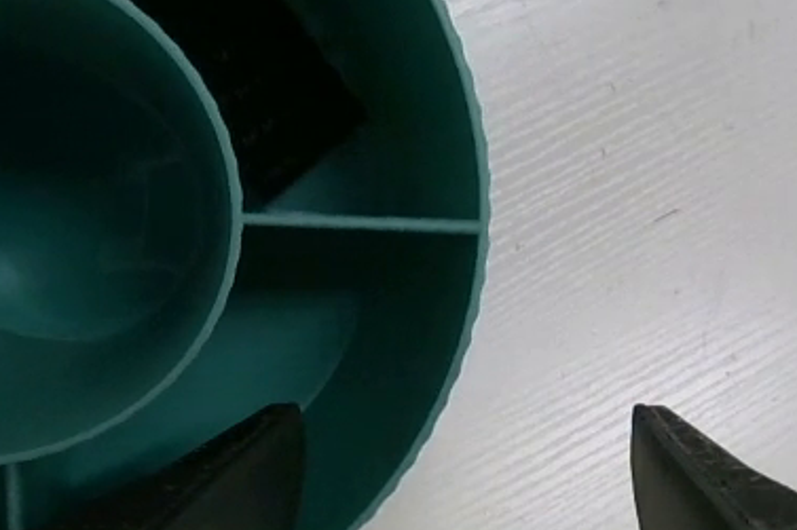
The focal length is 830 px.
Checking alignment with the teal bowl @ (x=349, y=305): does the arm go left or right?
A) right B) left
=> B)
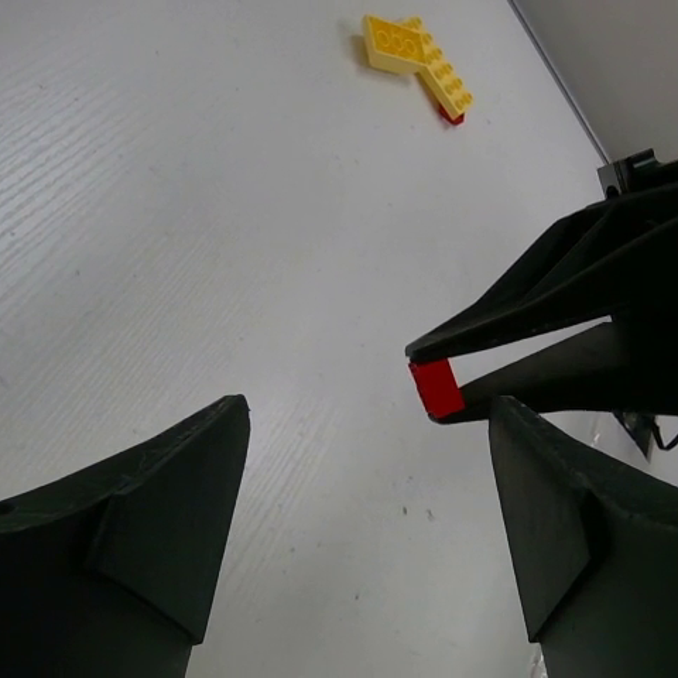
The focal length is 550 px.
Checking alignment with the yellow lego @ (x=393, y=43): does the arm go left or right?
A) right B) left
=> A)
